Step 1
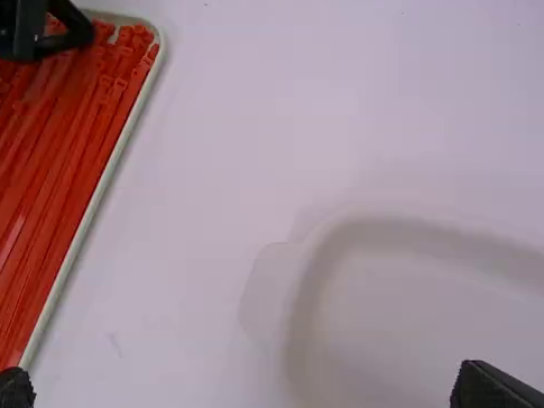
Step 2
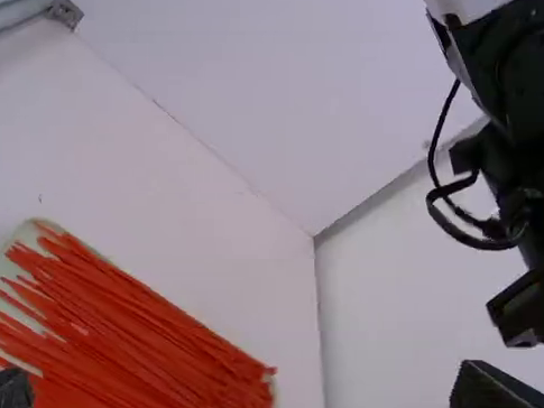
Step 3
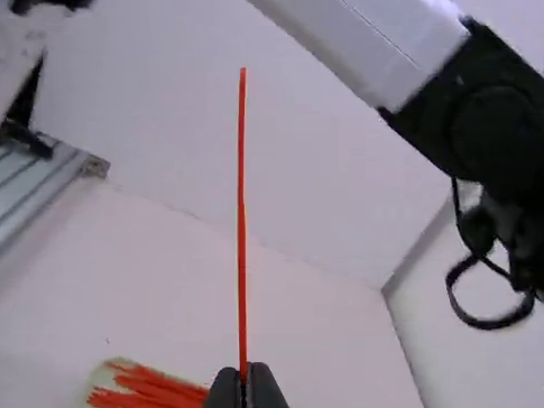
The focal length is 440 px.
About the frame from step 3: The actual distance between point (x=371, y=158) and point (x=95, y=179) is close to 0.513 m.
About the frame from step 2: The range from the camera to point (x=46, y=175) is 0.498 m.
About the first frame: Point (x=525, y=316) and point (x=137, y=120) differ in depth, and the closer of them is point (x=525, y=316).
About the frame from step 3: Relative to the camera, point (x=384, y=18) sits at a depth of 0.204 m.
